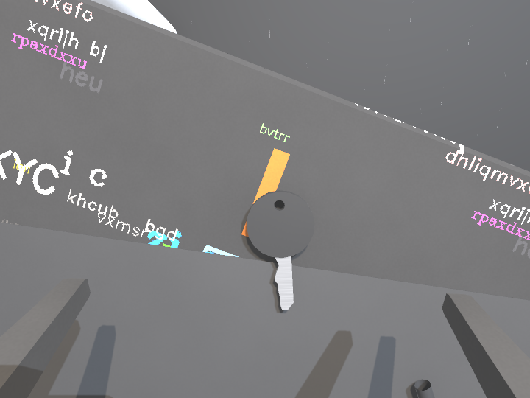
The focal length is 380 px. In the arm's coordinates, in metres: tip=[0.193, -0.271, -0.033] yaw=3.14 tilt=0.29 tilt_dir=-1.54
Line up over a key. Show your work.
Key: pixel (281, 234)
Where the gripper would land: (268, 255)
Gap right in the picture ≈ 0.005 m
Gap up in the picture ≈ 0.009 m
Picture right, in the arm's axes = (cos(yaw), sin(yaw)) = (cos(3.14), sin(3.14)) = (-1.000, 0.002)
Picture up, in the arm's axes = (-sin(yaw), cos(yaw)) = (-0.002, -1.000)
Move = gap right * picture right + gap up * picture up = 0.005 * (-1.000, 0.002) + 0.009 * (-0.002, -1.000) = (-0.005, -0.009) m
Target = tip + move = (0.193, -0.271) + (-0.005, -0.009) = (0.188, -0.280) m
Length of the move = sqrt((-0.005)^2 + (-0.009)^2) = 0.010 m
Lined up before the move (within 0.02 m)? 0.010 < 0.02, so yes
